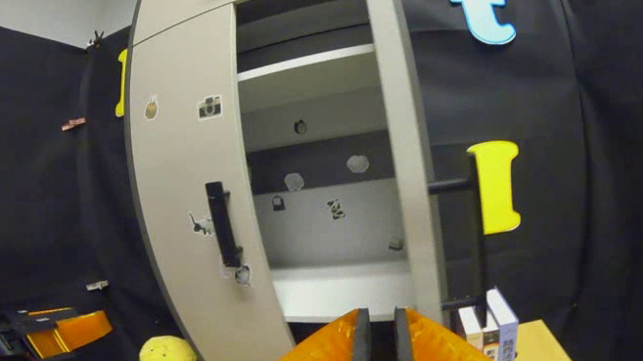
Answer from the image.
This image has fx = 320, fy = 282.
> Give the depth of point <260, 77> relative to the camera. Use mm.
512 millimeters, roughly.
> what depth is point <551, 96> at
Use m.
Its depth is about 0.737 meters.
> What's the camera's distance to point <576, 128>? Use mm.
Maybe 725 millimeters.
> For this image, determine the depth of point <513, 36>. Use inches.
The depth is 29.5 inches.
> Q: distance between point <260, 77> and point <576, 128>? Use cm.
Close to 92.4 centimeters.
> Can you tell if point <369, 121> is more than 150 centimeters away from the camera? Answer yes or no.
no
